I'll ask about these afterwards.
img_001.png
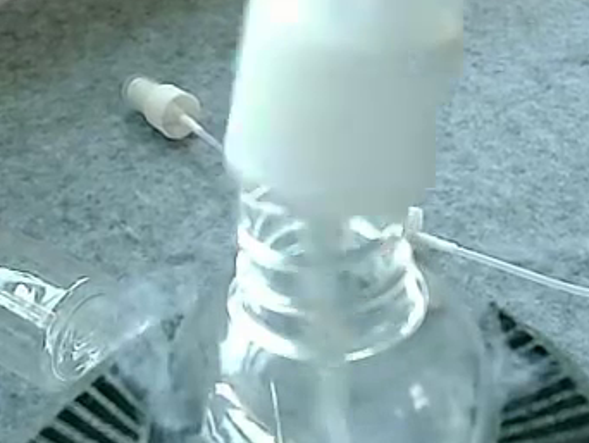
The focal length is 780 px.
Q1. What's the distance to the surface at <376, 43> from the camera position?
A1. 7.4 cm

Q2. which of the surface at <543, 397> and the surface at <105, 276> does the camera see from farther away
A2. The surface at <105, 276>

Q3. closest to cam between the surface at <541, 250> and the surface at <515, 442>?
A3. The surface at <515, 442>

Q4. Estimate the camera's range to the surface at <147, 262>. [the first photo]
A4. 32.6 cm

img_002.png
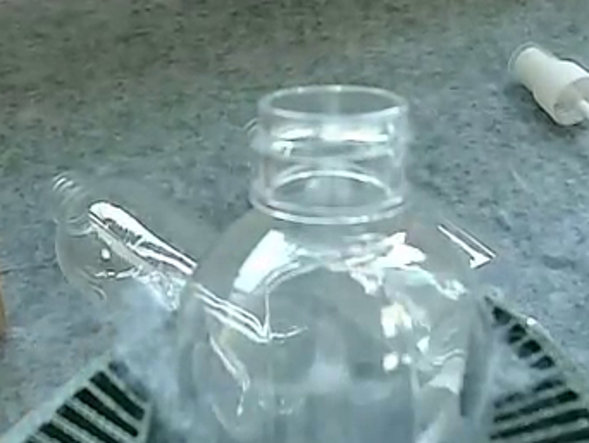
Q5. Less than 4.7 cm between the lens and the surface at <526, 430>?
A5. No

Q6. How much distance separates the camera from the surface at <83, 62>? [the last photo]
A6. 40.7 cm

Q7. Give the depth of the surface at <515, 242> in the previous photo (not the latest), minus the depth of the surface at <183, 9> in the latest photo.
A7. -11.7 cm

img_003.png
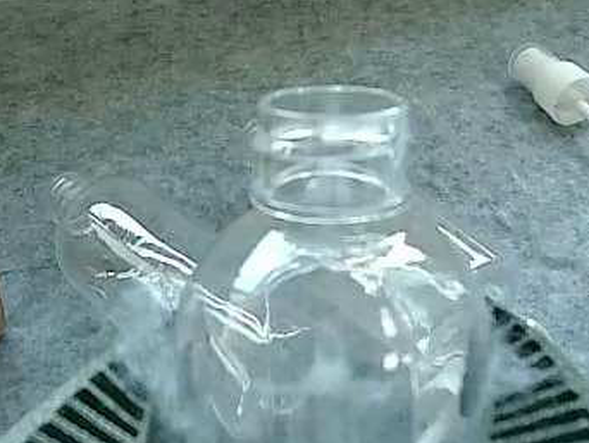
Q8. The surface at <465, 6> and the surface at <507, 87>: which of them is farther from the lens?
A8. The surface at <465, 6>

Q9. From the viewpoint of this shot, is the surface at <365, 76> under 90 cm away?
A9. Yes

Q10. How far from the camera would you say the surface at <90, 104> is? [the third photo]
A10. 37.6 cm

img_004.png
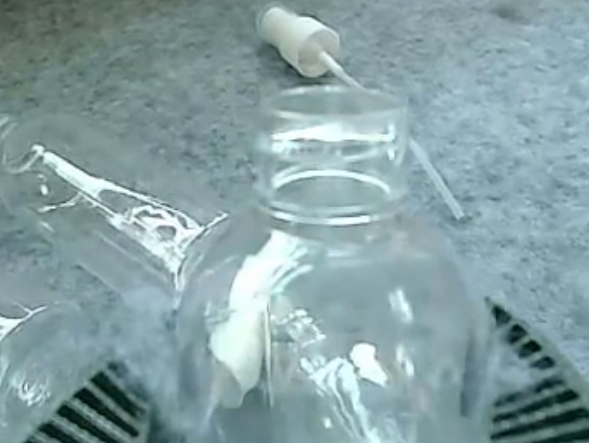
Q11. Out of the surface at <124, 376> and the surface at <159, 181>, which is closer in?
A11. The surface at <124, 376>

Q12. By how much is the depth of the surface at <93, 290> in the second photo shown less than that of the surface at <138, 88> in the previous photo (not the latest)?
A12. 12.3 cm

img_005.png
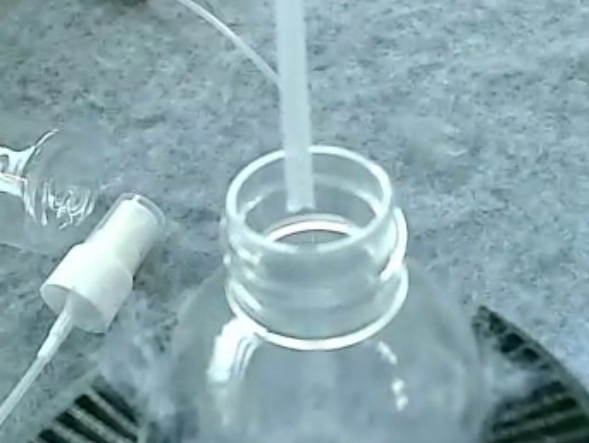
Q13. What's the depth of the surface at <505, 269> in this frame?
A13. 23.0 cm

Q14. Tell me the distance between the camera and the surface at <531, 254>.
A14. 23.3 cm

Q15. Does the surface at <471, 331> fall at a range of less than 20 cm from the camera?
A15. Yes

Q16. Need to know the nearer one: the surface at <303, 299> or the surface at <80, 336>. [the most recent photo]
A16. The surface at <303, 299>

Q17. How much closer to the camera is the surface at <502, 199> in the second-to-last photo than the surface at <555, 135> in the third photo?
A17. 5.1 cm

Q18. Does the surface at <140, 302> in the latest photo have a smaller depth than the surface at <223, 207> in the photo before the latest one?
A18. Yes

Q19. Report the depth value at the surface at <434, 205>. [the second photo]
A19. 33.0 cm

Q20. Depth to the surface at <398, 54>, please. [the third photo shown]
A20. 43.3 cm

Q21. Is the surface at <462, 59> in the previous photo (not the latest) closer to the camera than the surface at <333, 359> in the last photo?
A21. No

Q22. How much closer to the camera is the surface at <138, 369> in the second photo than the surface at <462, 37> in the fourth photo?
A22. 31.8 cm

